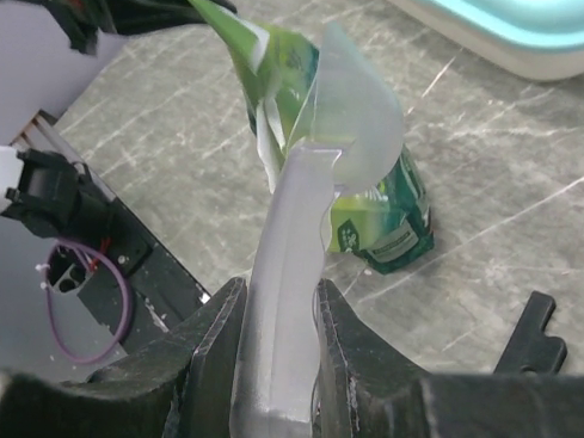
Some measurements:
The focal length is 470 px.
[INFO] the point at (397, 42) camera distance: 583 mm
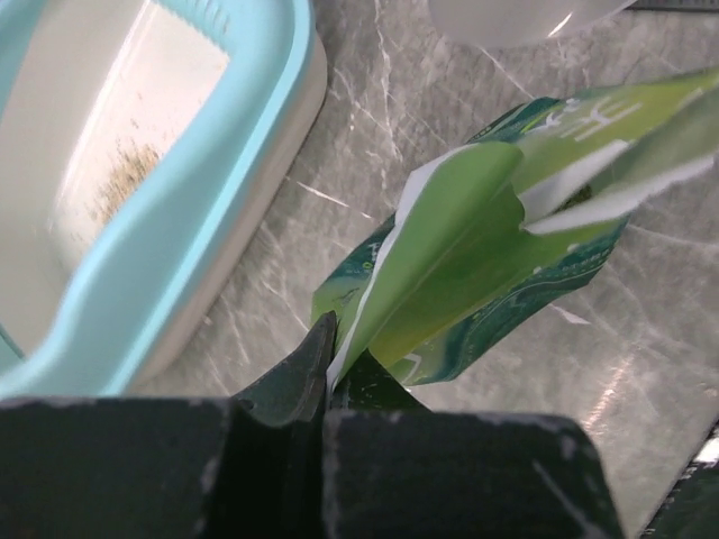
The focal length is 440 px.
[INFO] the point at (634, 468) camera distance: 331 mm
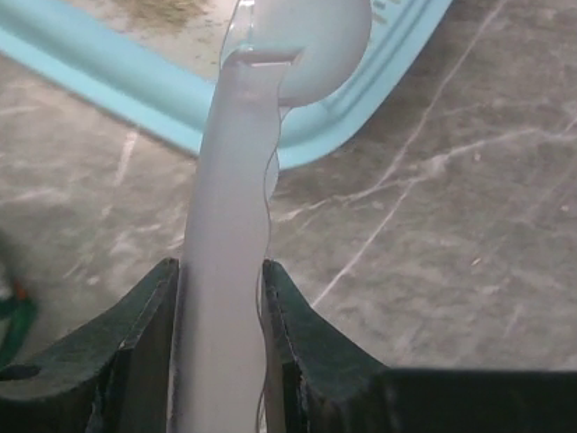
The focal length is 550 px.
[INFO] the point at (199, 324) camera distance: 136 mm
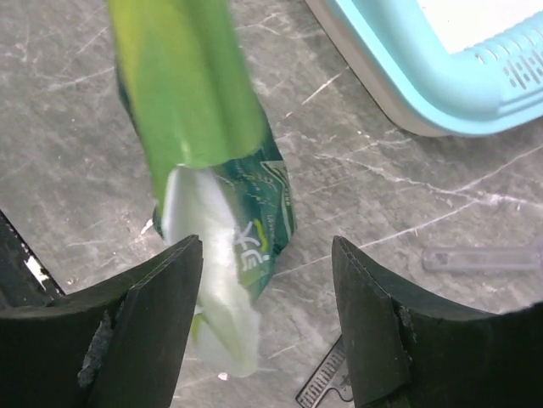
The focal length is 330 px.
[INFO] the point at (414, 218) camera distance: 379 mm
